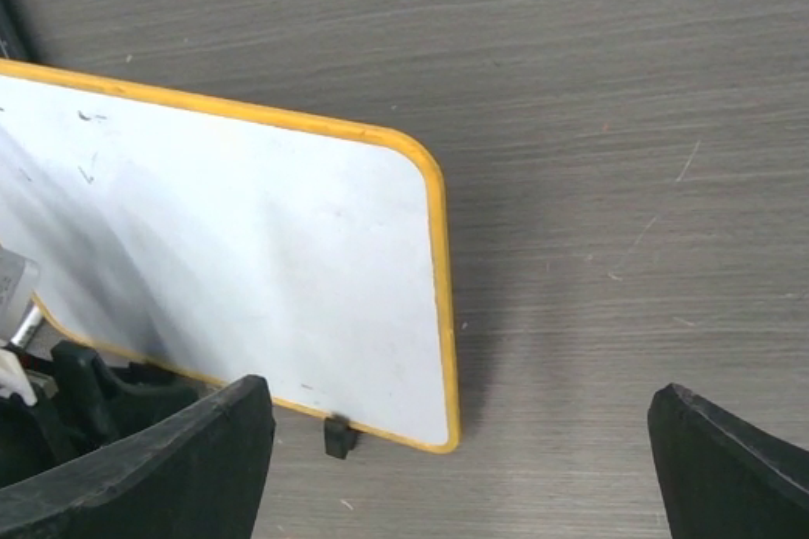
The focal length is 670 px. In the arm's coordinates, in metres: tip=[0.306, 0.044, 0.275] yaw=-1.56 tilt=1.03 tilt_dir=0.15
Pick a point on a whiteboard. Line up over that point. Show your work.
Whiteboard: at (227, 224)
Spot straight below the gripper: (565, 406)
Offset right in the image ≈ -0.142 m
Offset up in the image ≈ 0.084 m
Image right, in the arm's axes = (cos(yaw), sin(yaw)) = (cos(-1.56), sin(-1.56)) = (0.011, -1.000)
Image up, in the arm's axes = (-sin(yaw), cos(yaw)) = (1.000, 0.011)
Move = offset right * image right + offset up * image up = -0.142 * (0.011, -1.000) + 0.084 * (1.000, 0.011) = (0.082, 0.143) m
Goal = tip + move = (0.306, 0.044) + (0.082, 0.143) = (0.388, 0.187) m
Length of the move = sqrt(0.082^2 + 0.143^2) = 0.165 m
Lined up before moving (within 0.02 m)? 0.165 >= 0.02, so no
